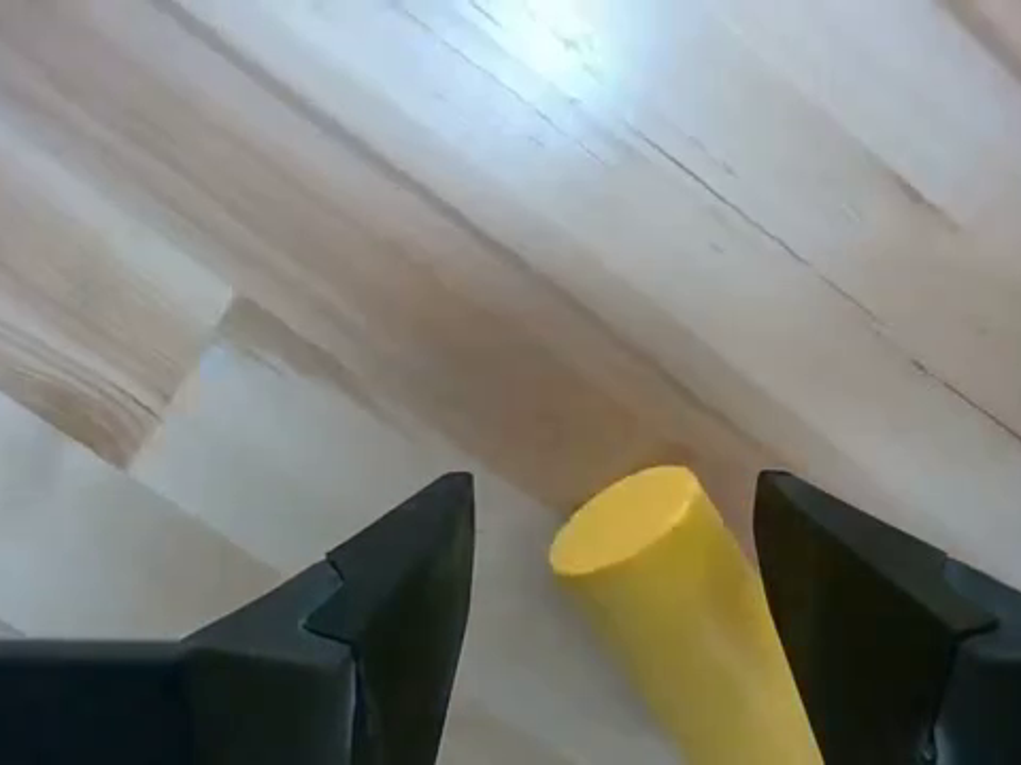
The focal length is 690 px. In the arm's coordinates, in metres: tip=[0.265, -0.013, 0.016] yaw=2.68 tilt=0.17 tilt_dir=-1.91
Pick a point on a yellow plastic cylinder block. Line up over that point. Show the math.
Yellow plastic cylinder block: pixel (675, 591)
Spot straight below the gripper: (603, 457)
Offset right in the image ≈ 0.009 m
Offset up in the image ≈ -0.013 m
Image right, in the arm's axes = (cos(yaw), sin(yaw)) = (cos(2.68), sin(2.68)) = (-0.895, 0.445)
Image up, in the arm's axes = (-sin(yaw), cos(yaw)) = (-0.445, -0.895)
Move = offset right × image right + offset up × image up = 0.009 × (-0.895, 0.445) + (-0.013) × (-0.445, -0.895) = (-0.002, 0.016) m
New position = tip + move = (0.265, -0.013) + (-0.002, 0.016) = (0.263, 0.003) m
Distance to move = √((-0.002)² + 0.016²) = 0.016 m
Lined up before moving (within 0.02 m)? 0.016 < 0.02, so yes
